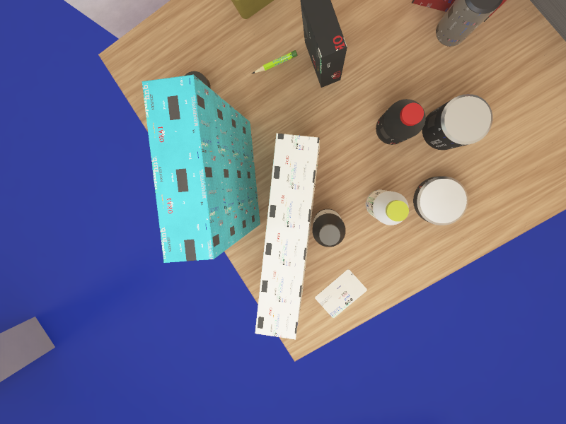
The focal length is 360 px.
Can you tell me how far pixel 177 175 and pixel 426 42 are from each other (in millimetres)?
511

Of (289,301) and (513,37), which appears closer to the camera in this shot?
(289,301)

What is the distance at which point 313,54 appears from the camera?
59.0cm

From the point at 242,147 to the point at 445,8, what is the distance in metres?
0.419

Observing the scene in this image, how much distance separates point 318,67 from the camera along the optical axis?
0.589m

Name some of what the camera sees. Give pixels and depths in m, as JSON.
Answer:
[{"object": "can", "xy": [458, 122], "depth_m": 0.540}, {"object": "bottle", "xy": [387, 206], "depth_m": 0.521}, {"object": "box", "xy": [199, 169], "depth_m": 0.382}]

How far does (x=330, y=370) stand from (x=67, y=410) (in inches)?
50.66

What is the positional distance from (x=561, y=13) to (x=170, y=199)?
2.201 ft

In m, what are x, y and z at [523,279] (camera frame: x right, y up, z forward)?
(0.985, -0.277, 1.496)

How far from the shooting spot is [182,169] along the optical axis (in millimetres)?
384

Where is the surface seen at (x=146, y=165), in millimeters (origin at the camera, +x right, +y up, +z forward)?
(-603, 205, 1614)

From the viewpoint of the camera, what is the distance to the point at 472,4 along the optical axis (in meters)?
0.503

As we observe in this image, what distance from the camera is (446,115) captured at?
541 mm

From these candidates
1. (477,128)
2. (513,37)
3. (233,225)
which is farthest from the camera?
(513,37)

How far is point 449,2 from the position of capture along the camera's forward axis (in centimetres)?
59.8

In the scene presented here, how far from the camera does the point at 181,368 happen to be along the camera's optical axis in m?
1.683

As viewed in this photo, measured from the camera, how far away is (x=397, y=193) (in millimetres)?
555

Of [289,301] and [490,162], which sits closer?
[289,301]
